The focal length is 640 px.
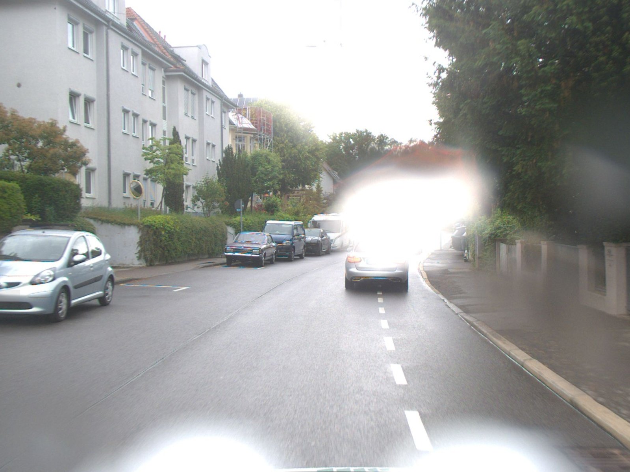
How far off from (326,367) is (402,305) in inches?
275

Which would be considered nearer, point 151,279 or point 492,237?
point 151,279

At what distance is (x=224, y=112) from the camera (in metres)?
46.7

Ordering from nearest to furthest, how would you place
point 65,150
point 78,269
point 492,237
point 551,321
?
1. point 551,321
2. point 78,269
3. point 65,150
4. point 492,237

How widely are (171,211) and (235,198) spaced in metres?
9.06

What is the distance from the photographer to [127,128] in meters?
30.1

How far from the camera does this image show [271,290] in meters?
17.4

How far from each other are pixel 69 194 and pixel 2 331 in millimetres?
9923

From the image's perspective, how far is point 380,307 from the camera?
1380 centimetres

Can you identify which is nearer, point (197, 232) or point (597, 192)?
point (597, 192)

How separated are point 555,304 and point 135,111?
2316 centimetres

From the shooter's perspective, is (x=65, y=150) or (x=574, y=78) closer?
(x=574, y=78)

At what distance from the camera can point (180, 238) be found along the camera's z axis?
27183 millimetres

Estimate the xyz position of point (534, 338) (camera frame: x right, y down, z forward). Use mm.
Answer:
(3215, 1431, 9251)

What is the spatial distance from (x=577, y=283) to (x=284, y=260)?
884 inches

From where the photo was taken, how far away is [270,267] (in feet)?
91.4

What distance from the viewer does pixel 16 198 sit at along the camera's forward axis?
1589cm

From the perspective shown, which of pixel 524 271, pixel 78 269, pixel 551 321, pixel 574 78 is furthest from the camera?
pixel 524 271

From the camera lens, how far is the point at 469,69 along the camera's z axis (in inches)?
369

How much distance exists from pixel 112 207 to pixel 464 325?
810 inches

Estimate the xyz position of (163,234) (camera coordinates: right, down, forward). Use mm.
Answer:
(-6079, -62, 25660)

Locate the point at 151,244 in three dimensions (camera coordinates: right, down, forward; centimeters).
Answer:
(-632, 32, 2488)

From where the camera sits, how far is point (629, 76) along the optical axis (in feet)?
26.6
